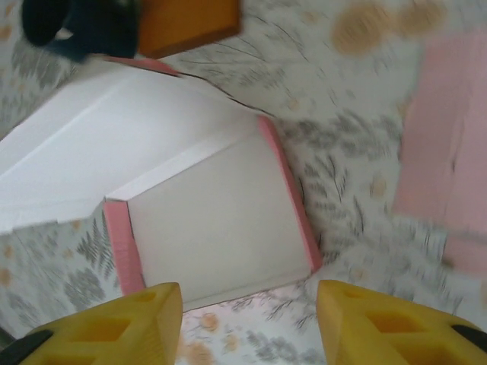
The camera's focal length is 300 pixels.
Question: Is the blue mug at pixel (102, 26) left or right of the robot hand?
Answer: left

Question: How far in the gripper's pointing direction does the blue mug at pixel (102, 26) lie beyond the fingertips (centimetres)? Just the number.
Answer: 27.4

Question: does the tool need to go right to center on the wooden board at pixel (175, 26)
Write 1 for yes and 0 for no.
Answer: 0

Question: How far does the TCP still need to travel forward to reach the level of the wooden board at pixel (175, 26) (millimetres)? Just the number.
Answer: 274

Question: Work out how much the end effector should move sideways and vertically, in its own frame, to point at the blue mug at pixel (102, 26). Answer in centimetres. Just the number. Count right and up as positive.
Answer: -14.7, 8.9

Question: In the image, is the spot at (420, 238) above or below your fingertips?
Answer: above

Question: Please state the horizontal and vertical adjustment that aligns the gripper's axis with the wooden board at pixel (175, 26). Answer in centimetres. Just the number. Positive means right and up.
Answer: -7.1, 8.9

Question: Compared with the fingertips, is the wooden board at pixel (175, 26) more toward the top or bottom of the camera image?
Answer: top

